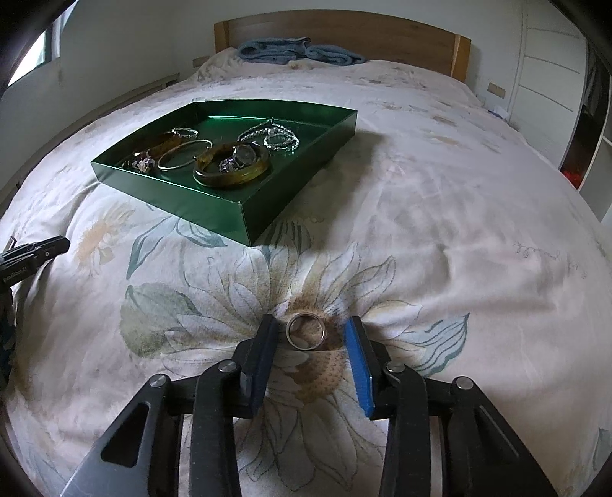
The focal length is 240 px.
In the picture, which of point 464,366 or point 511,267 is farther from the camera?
point 511,267

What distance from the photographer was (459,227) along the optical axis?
0.15 m

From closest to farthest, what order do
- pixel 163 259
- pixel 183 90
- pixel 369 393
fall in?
pixel 369 393 → pixel 163 259 → pixel 183 90

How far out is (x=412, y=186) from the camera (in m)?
0.18

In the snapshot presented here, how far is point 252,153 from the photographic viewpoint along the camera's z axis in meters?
0.20

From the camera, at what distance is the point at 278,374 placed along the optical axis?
0.09 meters

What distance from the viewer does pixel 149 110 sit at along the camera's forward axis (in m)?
0.53

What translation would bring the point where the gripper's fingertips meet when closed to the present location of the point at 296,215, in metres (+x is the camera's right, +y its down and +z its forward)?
(-0.011, -0.067, 0.028)

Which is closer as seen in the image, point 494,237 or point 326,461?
point 326,461

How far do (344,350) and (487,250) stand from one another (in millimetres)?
127

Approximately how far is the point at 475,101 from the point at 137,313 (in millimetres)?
1408

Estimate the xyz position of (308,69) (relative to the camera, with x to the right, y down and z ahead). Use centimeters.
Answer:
(-1.6, -100.6, 94.4)

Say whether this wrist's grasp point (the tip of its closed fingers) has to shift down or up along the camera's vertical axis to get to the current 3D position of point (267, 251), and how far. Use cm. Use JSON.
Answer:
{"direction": "up", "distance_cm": 4.2}

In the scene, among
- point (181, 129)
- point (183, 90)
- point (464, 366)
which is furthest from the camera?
point (183, 90)

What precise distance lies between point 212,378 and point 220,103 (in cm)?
39.4

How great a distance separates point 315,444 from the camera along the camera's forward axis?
72 millimetres

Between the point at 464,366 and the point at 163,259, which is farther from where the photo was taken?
the point at 163,259

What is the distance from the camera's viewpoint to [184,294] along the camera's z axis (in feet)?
0.38

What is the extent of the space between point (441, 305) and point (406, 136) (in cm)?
24.5

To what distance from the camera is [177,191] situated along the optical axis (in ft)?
0.44

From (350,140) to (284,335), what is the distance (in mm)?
226

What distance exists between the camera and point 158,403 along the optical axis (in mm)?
50

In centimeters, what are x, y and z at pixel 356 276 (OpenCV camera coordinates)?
(2.4, 0.9, 12.4)

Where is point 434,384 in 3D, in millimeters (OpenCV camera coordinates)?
(42, 43, 65)

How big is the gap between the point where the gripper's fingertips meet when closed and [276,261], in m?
0.04

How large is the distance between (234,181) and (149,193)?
0.07m

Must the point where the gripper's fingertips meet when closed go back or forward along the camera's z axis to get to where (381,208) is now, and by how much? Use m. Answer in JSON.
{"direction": "forward", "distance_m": 0.032}
